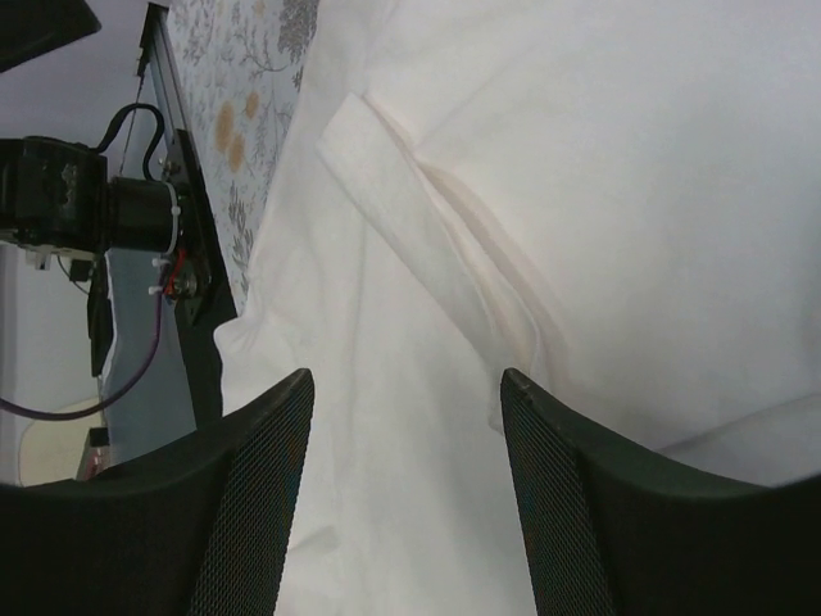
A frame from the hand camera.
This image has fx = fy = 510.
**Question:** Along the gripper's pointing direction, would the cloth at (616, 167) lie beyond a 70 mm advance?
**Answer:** no

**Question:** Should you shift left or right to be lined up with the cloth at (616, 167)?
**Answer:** right

